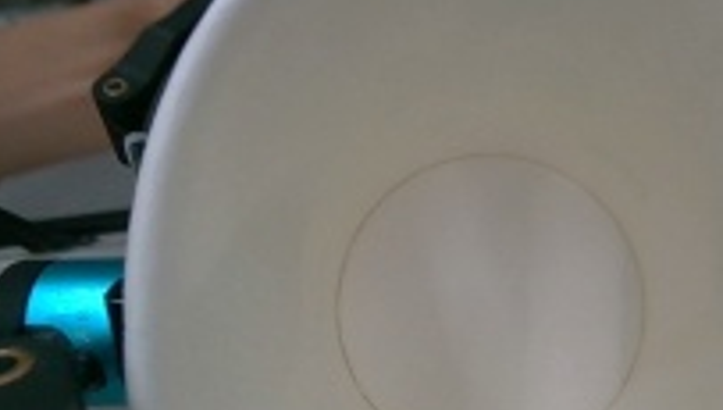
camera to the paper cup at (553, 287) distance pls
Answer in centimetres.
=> Around 10.7 cm.
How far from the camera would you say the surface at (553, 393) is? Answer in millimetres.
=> Roughly 107 mm from the viewpoint.
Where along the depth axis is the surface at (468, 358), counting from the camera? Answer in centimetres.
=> Estimated at 10.9 cm.
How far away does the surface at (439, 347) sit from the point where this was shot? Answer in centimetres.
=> The camera is 10.9 cm from the surface at (439, 347).
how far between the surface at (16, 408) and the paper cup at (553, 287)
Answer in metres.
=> roughly 0.069 m
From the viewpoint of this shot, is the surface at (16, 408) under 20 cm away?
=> Yes.
